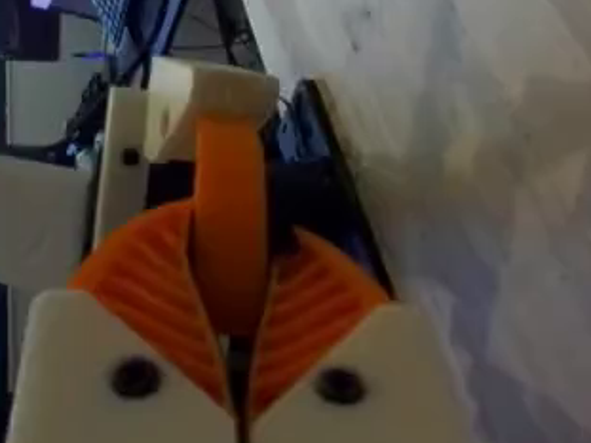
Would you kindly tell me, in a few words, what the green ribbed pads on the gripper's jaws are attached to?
The pads are orange, on whitish jaw parts.
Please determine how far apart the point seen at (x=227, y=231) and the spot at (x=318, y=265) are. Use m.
0.026
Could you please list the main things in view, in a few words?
Gripper jaws, an upright strip-like piece, a pale surface, background clutter
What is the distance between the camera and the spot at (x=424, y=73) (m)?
0.406
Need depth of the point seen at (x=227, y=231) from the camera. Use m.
0.181
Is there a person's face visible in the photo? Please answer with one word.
No
